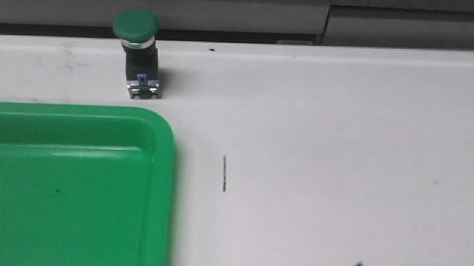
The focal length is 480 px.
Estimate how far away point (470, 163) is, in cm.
44.0
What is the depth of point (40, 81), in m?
0.466
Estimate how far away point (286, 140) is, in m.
0.444
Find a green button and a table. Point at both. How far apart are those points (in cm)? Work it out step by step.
Green button: at (137, 51), depth ≈ 41.4 cm
Table: at (365, 162), depth ≈ 43.5 cm
Offset across the image ≈ 22.2 cm
Depth offset = 43.5 - 41.4 = 2.1 cm
Distance = √(offset across the image² + depth offset²) = √(22.2² + 2.1²) = 22.3 cm
